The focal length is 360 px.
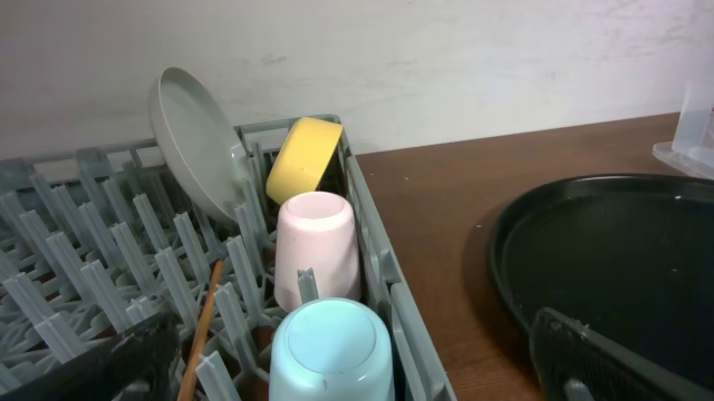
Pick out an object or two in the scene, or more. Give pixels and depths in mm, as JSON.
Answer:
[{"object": "blue cup", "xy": [333, 351], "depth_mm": 166}]

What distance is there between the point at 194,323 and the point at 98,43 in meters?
0.440

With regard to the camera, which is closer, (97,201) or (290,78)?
(97,201)

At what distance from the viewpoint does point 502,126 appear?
25.14 inches

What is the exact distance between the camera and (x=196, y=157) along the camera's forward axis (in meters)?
0.415

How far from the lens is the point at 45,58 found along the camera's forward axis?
500 millimetres

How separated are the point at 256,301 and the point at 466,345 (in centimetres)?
17.4

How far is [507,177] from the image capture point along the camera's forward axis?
1.671ft

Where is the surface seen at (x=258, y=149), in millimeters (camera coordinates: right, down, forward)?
(-130, -68, 473)

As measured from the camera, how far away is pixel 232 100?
22.03 inches

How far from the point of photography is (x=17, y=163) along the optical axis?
46.8 centimetres

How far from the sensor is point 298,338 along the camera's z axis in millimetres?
173

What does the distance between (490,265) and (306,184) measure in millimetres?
190

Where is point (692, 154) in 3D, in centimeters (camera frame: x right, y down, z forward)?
(44.7, -6.3, 47.9)

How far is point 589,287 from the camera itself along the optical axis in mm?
316

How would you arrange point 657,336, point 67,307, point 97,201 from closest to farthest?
point 657,336
point 67,307
point 97,201

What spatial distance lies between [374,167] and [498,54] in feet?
0.883

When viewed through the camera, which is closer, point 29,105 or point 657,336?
point 657,336
